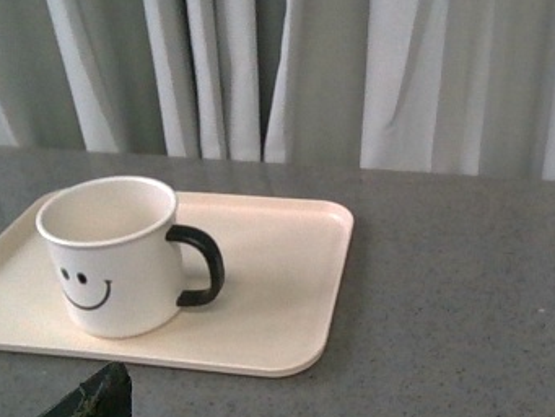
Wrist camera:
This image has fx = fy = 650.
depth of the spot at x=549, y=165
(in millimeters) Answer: 635 mm
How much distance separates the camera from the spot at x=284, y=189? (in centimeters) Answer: 66 cm
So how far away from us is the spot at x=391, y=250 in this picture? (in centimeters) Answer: 55 cm
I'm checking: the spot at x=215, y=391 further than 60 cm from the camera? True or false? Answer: false
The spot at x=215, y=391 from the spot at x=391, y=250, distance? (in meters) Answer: 0.21 m
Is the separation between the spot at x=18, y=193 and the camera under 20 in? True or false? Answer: false
